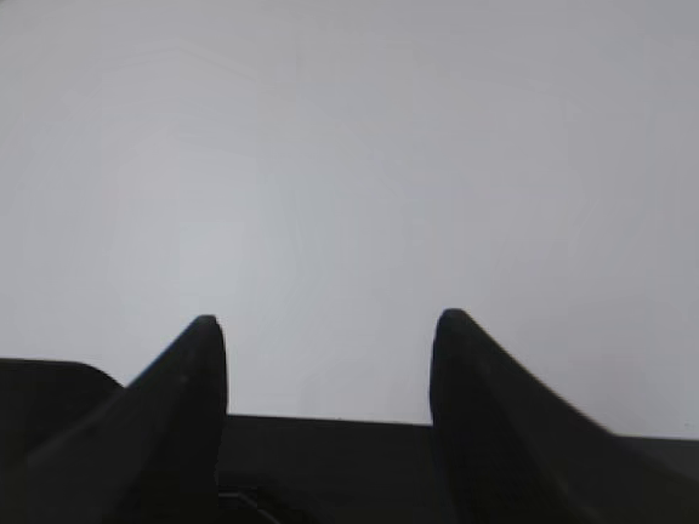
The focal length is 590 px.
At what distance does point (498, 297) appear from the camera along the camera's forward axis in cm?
33.0

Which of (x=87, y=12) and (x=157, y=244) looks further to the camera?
(x=87, y=12)

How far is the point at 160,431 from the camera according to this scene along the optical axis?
81 millimetres

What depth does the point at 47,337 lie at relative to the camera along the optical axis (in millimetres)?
331

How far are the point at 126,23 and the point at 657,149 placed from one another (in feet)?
1.143

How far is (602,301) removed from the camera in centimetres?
32.9

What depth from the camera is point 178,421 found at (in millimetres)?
89

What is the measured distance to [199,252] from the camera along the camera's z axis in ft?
1.126

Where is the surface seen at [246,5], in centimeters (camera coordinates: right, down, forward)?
(-7.0, -17.5, 39.9)

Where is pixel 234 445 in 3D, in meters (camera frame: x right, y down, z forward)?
(-0.060, 0.096, 0.316)

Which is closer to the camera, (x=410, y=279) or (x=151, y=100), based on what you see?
(x=410, y=279)

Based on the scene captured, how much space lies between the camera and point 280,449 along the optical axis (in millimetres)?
314

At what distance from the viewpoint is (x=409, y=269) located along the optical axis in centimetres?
33.6

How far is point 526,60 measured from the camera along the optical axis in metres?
0.378

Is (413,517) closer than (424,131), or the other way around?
(413,517)

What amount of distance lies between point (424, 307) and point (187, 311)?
0.132m

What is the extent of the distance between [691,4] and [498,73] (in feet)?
0.451

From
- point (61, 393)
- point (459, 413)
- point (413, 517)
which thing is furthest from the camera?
point (61, 393)

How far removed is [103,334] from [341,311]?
13.2 centimetres

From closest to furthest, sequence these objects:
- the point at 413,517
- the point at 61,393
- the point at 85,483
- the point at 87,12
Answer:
1. the point at 85,483
2. the point at 413,517
3. the point at 61,393
4. the point at 87,12

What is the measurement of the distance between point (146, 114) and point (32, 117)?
0.241ft

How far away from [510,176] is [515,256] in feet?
0.163

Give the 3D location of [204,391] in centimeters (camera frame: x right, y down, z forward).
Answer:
(-2.5, 2.2, 10.2)
